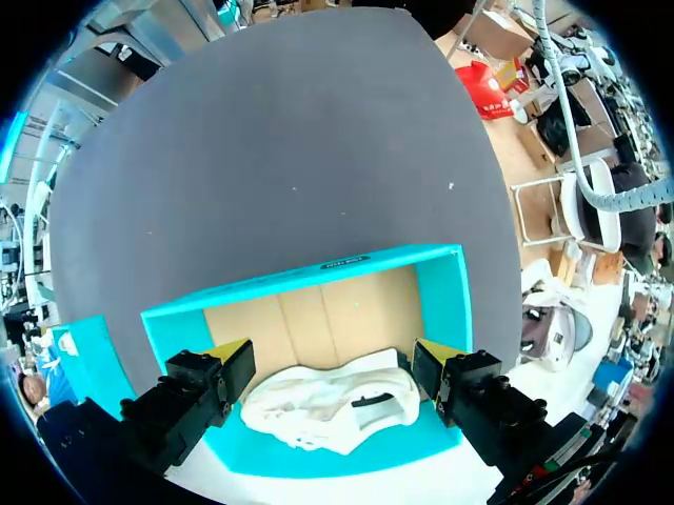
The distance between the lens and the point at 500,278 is 13.0 in.
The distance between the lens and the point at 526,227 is 42.1 in.
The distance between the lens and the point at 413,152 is 12.6 in.
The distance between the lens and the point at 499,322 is 13.1 in.
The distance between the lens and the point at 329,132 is 12.6 in.
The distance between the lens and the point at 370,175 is 12.7 in.
